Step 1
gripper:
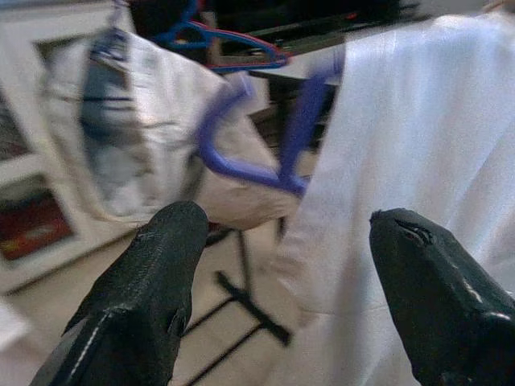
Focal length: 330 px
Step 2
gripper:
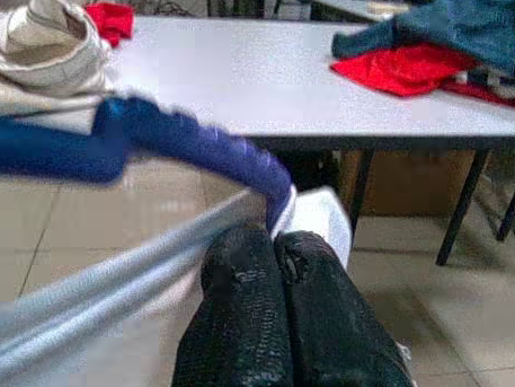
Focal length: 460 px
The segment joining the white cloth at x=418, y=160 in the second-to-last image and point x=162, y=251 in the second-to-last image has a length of 9.2 centimeters.
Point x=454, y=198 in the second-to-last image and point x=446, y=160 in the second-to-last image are 1.4 centimeters apart.
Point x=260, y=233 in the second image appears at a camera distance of 8.6 centimeters.
